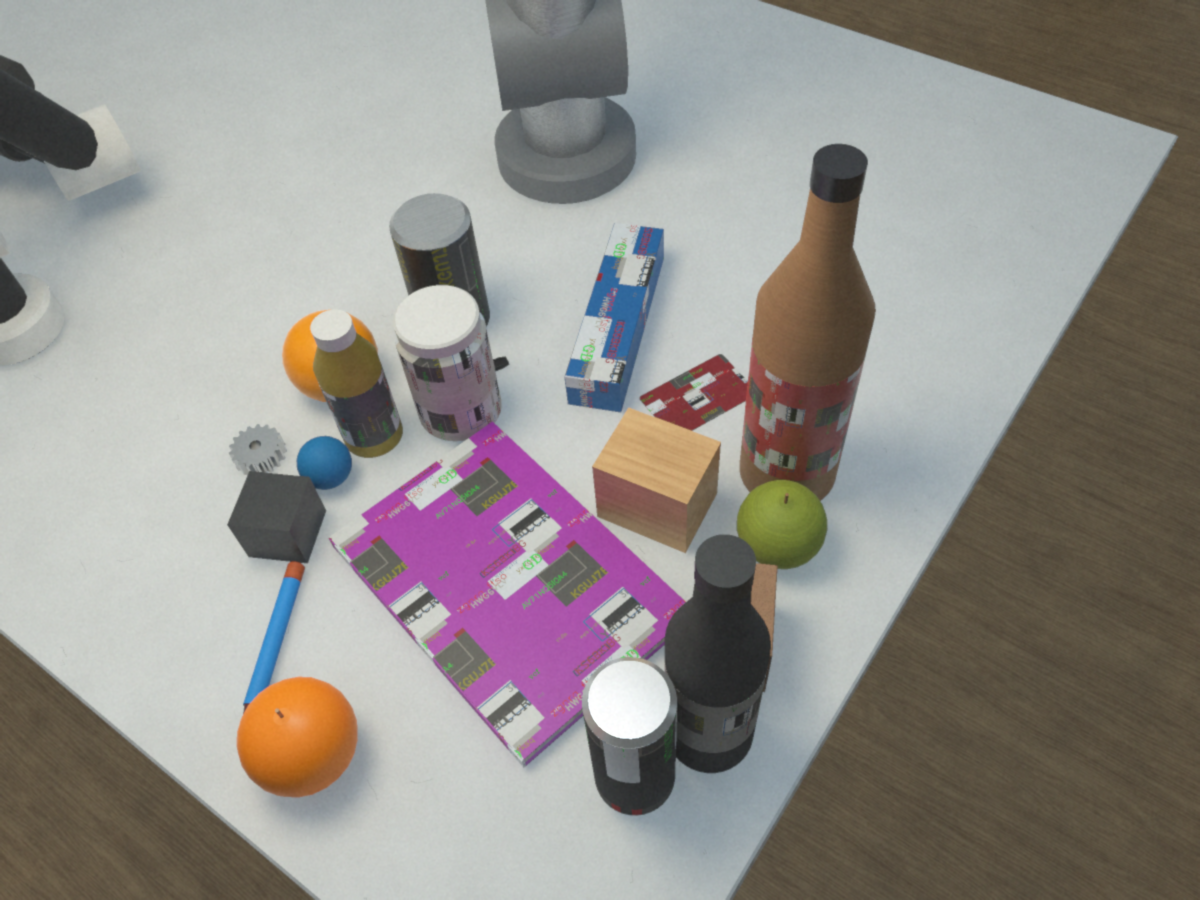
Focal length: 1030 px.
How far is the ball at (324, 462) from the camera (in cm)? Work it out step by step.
Physical size ≈ 4.1 cm
Endpoints: (305, 443), (343, 481)
Apparent size = √((343 − 305)² + (481 − 443)²) = 54 px
Depth = focal length × physical size / apparent size = 1030 × 4.1 / 54 = 78.2 cm
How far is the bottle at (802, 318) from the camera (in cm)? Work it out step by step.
Physical size ≈ 7.3 cm
Endpoints: (755, 312), (872, 327)
Apparent size = √((872 − 755)² + (327 − 312)²) = 118 px
Depth = focal length × physical size / apparent size = 1030 × 7.3 / 118 = 63.7 cm
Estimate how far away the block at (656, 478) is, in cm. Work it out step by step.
Physical size ≈ 9.4 cm
Endpoints: (599, 454), (712, 501)
Apparent size = √((712 − 599)² + (501 − 454)²) = 122 px
Depth = focal length × physical size / apparent size = 1030 × 9.4 / 122 = 79.4 cm
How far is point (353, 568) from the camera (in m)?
0.769
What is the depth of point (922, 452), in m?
0.814
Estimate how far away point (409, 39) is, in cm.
118.4
